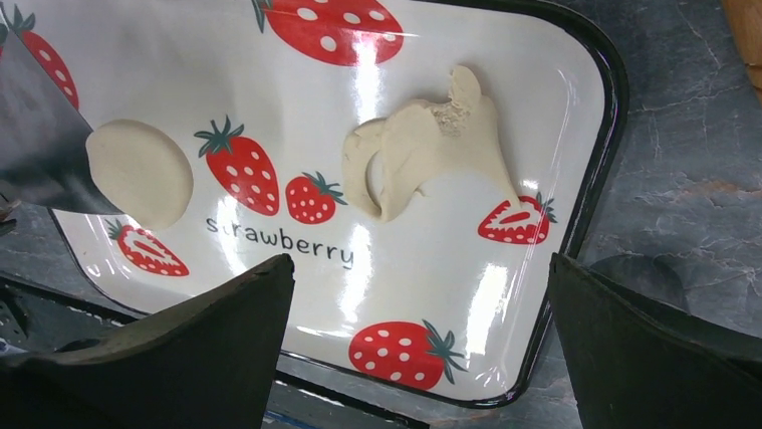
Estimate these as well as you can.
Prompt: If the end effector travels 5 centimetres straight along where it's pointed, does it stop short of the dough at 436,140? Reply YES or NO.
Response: YES

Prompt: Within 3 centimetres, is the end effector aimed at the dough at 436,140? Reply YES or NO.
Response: YES

